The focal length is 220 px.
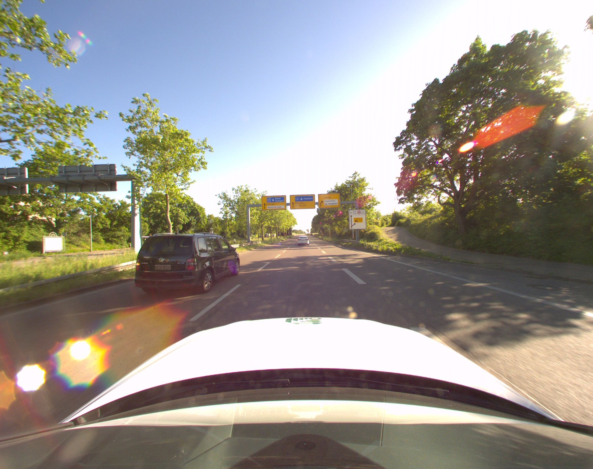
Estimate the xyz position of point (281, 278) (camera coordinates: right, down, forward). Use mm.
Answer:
(-689, 1628, 8040)

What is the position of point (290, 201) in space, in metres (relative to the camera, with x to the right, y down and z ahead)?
(-1.34, -4.32, 30.78)

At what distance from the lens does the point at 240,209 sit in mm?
35859

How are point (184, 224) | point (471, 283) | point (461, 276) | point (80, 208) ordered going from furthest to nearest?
point (184, 224) → point (80, 208) → point (461, 276) → point (471, 283)

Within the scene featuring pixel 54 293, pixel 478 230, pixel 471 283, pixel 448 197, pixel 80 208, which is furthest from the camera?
pixel 80 208

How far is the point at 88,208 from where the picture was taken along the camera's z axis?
33.6 meters

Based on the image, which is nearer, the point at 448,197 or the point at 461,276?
the point at 461,276

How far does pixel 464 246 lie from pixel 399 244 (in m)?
4.57

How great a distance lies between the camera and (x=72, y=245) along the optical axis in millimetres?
34276

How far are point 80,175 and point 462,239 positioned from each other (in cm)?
2845

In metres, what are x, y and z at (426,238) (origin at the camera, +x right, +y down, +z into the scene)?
(11.34, 0.45, 19.97)

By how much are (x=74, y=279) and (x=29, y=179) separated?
1704 cm

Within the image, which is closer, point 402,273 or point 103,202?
point 402,273

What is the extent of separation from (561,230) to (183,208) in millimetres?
66063

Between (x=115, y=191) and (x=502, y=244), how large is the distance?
26.2m

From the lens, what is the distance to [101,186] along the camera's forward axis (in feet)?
55.3

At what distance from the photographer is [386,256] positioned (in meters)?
16.0

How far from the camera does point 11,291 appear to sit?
197 inches

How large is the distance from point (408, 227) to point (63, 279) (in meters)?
32.0

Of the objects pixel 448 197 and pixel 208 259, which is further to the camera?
pixel 448 197

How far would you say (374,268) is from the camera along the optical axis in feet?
33.6

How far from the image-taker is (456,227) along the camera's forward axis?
1824cm

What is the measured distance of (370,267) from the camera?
35.0 feet
